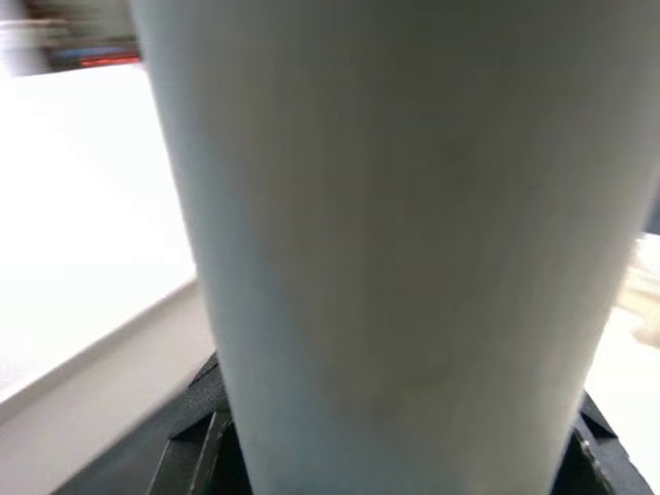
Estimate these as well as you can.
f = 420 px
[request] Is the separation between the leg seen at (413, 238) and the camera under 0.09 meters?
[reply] Yes
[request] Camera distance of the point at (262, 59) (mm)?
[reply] Looks like 36 millimeters.
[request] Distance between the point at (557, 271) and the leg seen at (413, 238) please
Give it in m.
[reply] Around 0.015 meters.
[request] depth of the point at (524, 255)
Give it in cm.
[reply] It's roughly 4.0 centimeters from the lens.
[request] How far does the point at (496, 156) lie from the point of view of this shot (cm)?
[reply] Around 3.7 centimeters.
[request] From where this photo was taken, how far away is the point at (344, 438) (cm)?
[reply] It's about 5.3 centimeters away.
